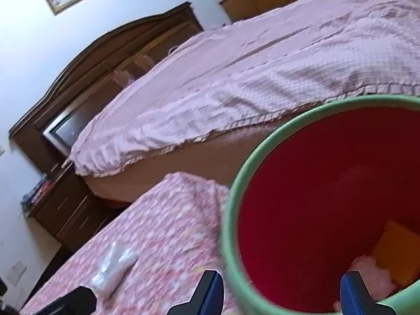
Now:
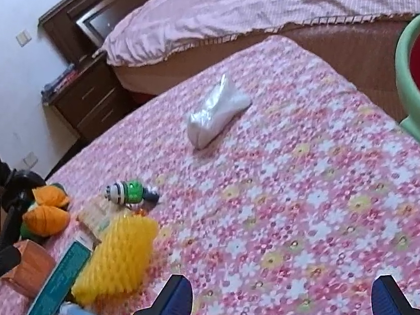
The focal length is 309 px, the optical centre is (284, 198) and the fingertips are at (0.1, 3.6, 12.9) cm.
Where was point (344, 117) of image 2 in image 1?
[181, 278]
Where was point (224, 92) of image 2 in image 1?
[113, 254]
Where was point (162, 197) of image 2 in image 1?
out of view
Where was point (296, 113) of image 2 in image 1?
[157, 272]
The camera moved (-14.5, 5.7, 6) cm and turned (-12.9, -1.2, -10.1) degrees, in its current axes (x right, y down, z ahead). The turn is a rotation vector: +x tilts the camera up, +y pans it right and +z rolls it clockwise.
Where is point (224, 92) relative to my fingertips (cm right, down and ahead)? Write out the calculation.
Same point in image 1: (113, 254)
Lens distortion: too large to triangulate
Depth ≈ 27.6 cm
Right of the camera ≈ -5.7 cm
Down from the camera ≈ -10.1 cm
Offset = (right, down, depth) - fingertips = (-5.7, -10.1, 27.6) - (0.1, 3.6, 12.9) = (-5.8, -13.7, 14.7) cm
Between the fingers? no
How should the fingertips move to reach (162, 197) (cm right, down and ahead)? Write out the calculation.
Same point in image 1: out of view, so can't triangulate
Depth ≈ 25.4 cm
Right of the camera ≈ -10.6 cm
Down from the camera ≈ -0.1 cm
Offset = (right, down, depth) - fingertips = (-10.6, -0.1, 25.4) - (0.1, 3.6, 12.9) = (-10.7, -3.7, 12.5) cm
Between the fingers? no
